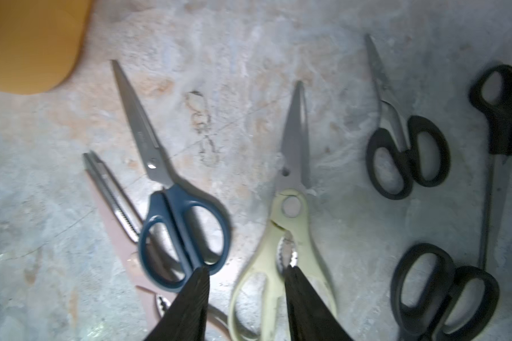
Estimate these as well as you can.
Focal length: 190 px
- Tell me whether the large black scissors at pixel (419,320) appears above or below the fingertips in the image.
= below
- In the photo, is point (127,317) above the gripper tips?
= no
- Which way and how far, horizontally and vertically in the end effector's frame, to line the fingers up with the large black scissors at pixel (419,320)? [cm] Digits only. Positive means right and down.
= +13.5, +7.6
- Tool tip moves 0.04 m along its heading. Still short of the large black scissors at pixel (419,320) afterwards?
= no
